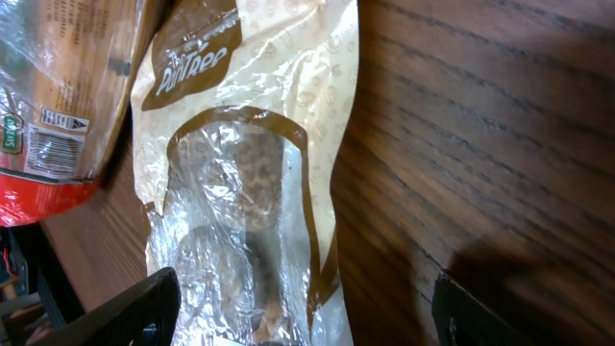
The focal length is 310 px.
Suppose the printed barcode at (54, 147) and the packet at (242, 99) switched positions. On which side of the printed barcode at (54, 147) would the packet at (242, 99) then be, left or right?
Answer:
left
If the packet at (242, 99) and the printed barcode at (54, 147) were lined up directly in front of the lens without changing how far each is from it, which would stay fully visible, the packet at (242, 99) or the printed barcode at (54, 147)?
Answer:
the packet
With a barrier placed midway between the printed barcode at (54, 147) and the packet at (242, 99), which side of it in the image, left or right, would the arm reach to grab the printed barcode at (54, 147)?
Answer:
left
